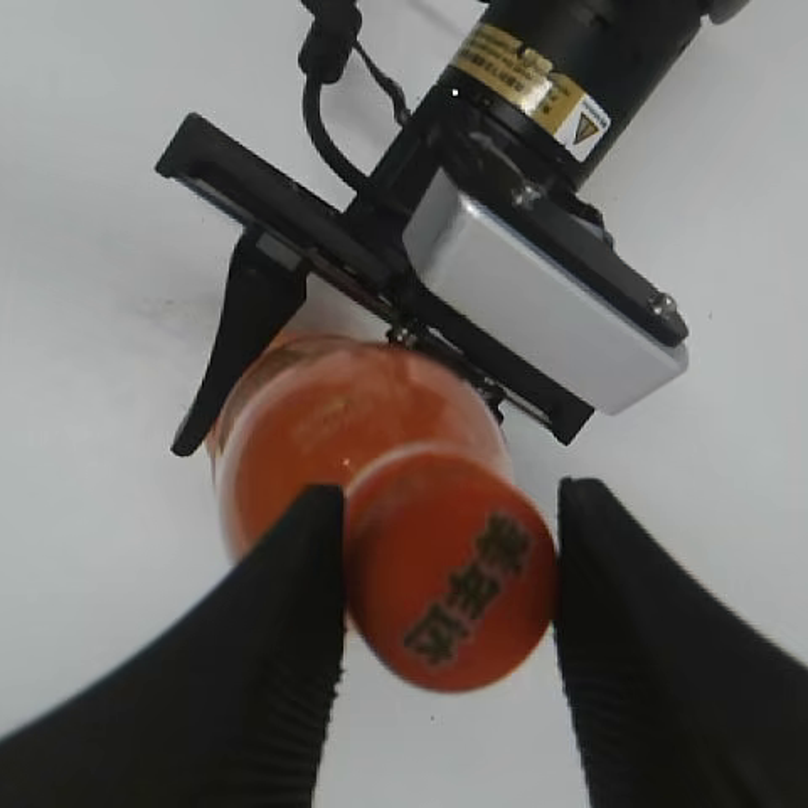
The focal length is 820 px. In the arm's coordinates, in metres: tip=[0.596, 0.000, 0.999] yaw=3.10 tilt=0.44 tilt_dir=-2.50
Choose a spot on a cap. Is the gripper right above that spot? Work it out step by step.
Cap: pixel (457, 591)
Where the gripper would land: (453, 549)
Offset right in the image ~ -0.004 m
Offset up in the image ~ -0.001 m
Image right, in the arm's axes = (cos(yaw), sin(yaw)) = (cos(3.10), sin(3.10)) = (-0.999, 0.042)
Image up, in the arm's axes = (-sin(yaw), cos(yaw)) = (-0.042, -0.999)
Move = offset right * image right + offset up * image up = -0.004 * (-0.999, 0.042) + (-0.001) * (-0.042, -0.999) = (0.004, 0.001) m
New position = tip + move = (0.596, 0.000) + (0.004, 0.001) = (0.600, 0.001) m
Length of the move = sqrt(0.004**2 + 0.001**2) = 0.004 m
Lined up (within 0.02 m)? 0.004 < 0.02, so yes
